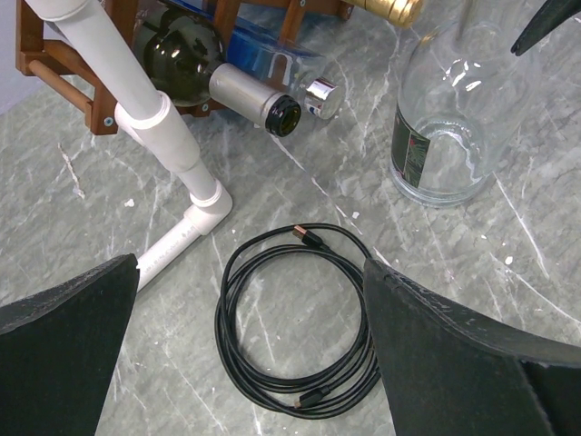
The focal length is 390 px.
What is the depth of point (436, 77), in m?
0.27
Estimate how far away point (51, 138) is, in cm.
53.0
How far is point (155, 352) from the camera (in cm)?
38.9
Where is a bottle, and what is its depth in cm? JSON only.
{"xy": [467, 85], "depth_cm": 25.6}
